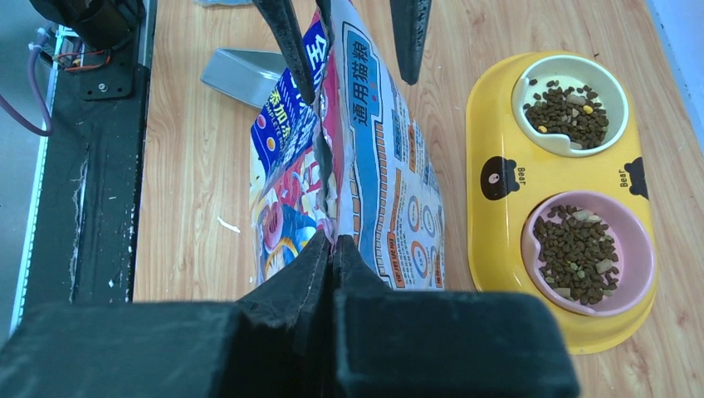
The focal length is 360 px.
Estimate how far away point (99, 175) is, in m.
0.448
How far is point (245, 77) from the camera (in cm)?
46.1
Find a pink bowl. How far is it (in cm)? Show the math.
Pixel: (634, 264)
Edges: (521, 253), (653, 253)
Apparent size = 653 − 521 = 132 px
True size ≈ 13.3 cm
Distance from the camera = focal length × true size / apparent size = 360 × 13.3 / 132 = 36.3 cm
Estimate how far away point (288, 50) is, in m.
0.129
